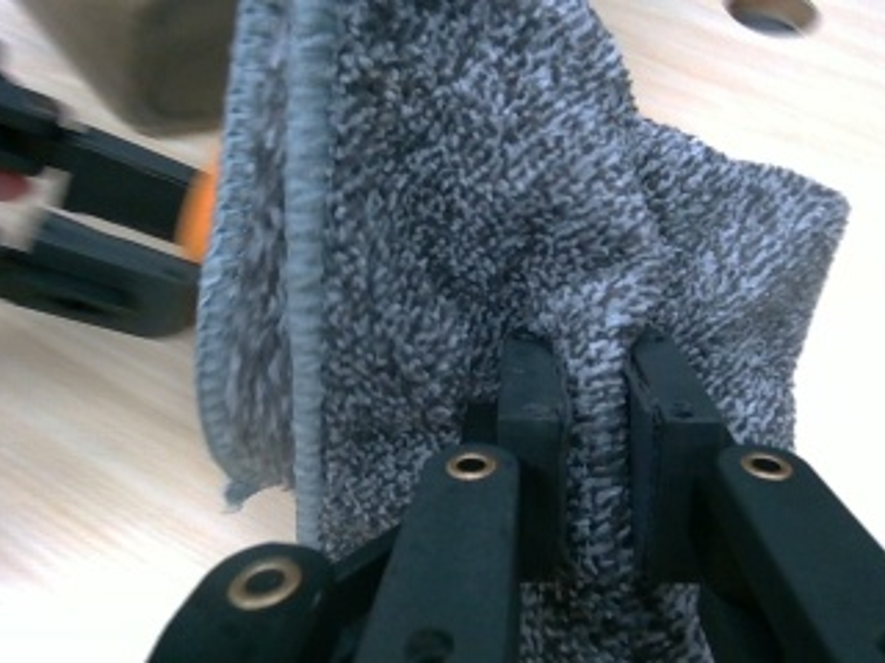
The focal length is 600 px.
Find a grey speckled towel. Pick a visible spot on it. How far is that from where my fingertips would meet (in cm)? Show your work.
Where the fingertips would meet: pixel (577, 366), depth ≈ 11.2 cm
Grey speckled towel: pixel (460, 203), depth ≈ 9.4 cm
Forward = object depth - fingertip depth = 9.4 - 11.2 = -1.8 cm
Right of the fingertips ≈ -2.0 cm
Down from the fingertips ≈ -2.7 cm
Total distance = sqrt(forward^2 + right^2 + down^2) = sqrt((-1.8)^2 + (-2.0)^2 + (-2.7)^2) = 3.8 cm
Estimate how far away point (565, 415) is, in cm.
7.8
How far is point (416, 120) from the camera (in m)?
0.09
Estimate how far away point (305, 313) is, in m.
0.09
